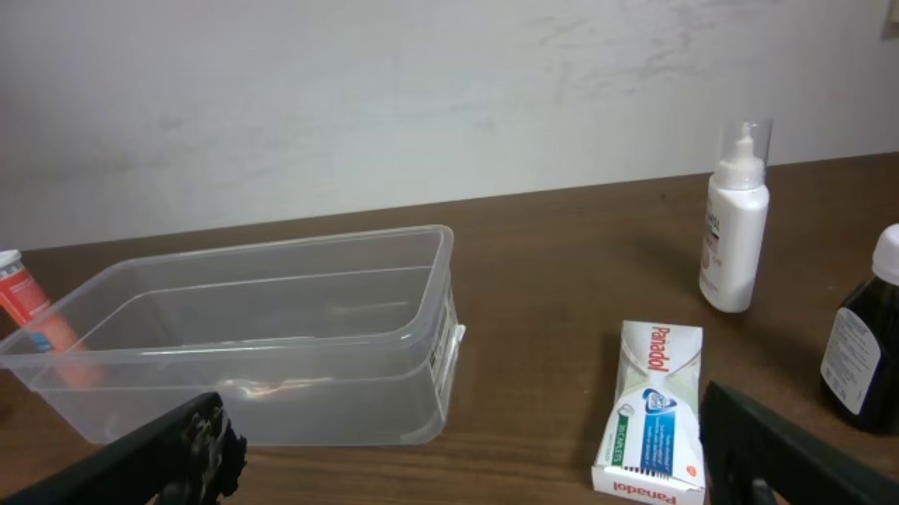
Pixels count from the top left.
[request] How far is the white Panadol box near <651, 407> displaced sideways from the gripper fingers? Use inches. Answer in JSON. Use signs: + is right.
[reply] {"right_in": 4.4}
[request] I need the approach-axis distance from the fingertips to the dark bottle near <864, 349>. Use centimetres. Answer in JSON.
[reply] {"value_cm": 11.9}
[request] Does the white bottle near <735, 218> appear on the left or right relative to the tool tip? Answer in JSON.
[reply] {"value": "right"}
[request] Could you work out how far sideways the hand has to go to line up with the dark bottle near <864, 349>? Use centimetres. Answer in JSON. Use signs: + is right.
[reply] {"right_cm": 21.4}
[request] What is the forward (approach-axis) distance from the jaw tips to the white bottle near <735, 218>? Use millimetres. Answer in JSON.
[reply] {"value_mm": 216}
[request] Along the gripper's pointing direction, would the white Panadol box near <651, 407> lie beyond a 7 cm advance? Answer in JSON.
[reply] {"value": true}
